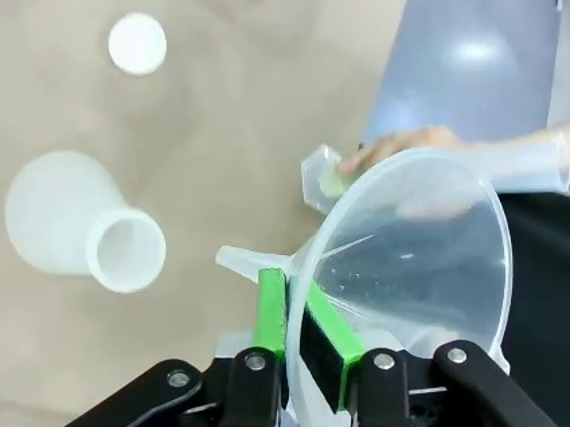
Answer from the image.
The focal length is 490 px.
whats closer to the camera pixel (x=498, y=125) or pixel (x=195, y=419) Pixel (x=195, y=419)
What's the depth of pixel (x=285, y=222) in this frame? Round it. 56 cm
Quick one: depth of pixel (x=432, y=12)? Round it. 220 cm
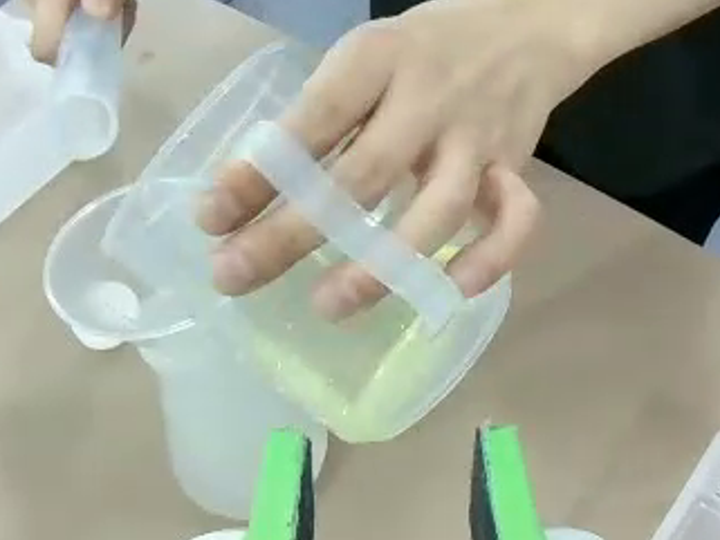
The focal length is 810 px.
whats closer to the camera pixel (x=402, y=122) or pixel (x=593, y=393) Pixel (x=402, y=122)
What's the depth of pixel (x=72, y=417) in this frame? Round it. 55 cm
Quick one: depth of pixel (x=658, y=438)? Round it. 50 cm
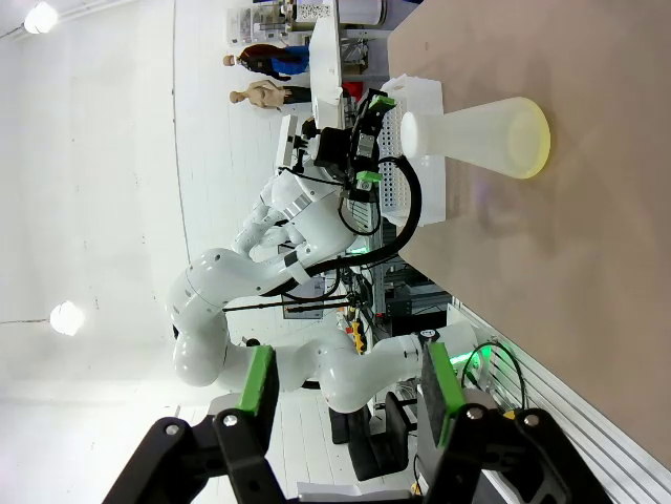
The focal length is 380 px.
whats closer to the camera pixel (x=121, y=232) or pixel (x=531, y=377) Pixel (x=531, y=377)
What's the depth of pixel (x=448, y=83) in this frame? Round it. 61 cm
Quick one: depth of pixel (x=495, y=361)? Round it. 79 cm
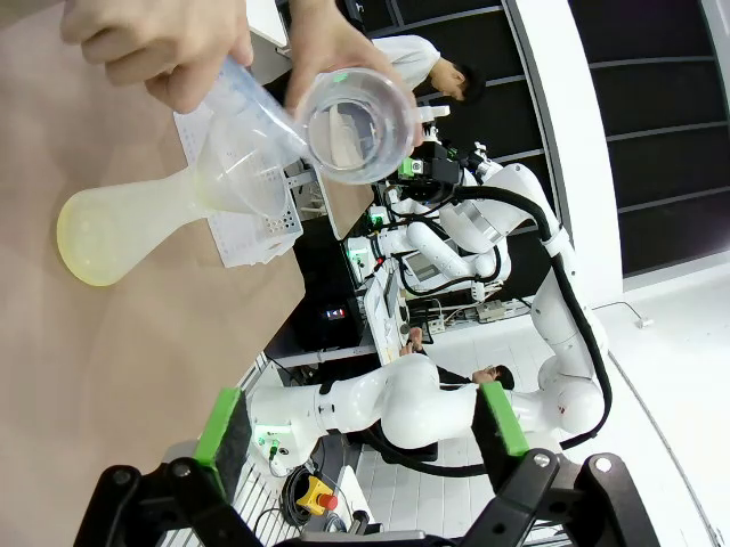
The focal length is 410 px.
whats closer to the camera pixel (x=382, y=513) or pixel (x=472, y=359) Pixel (x=382, y=513)
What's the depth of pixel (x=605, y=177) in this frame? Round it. 391 cm
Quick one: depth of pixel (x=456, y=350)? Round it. 425 cm
